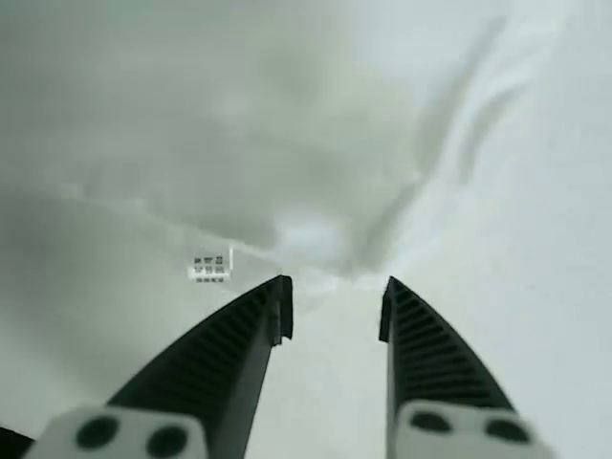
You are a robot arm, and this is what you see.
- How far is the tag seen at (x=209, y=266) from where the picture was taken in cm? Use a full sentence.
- From the lens, the tag seen at (x=209, y=266) is about 19.0 cm away.
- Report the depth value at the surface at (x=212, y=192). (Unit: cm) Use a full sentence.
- The z-distance from the camera to the surface at (x=212, y=192) is 17.1 cm.
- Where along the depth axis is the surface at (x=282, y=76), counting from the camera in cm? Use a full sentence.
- The surface at (x=282, y=76) appears at a camera distance of 14.7 cm.
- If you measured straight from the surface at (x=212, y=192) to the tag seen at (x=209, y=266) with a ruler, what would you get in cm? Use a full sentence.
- The surface at (x=212, y=192) and the tag seen at (x=209, y=266) are 3.6 cm apart.
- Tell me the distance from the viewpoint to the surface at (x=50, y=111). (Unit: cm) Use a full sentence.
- Along the camera's viewing axis, the surface at (x=50, y=111) is 16.0 cm out.
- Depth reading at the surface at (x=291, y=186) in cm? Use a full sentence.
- By my estimate, the surface at (x=291, y=186) is 16.7 cm from the camera.
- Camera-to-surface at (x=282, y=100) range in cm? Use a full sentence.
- From the viewpoint of this photo, the surface at (x=282, y=100) is 15.1 cm away.
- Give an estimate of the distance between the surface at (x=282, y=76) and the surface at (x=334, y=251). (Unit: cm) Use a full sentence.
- The distance of the surface at (x=282, y=76) from the surface at (x=334, y=251) is about 7.3 cm.
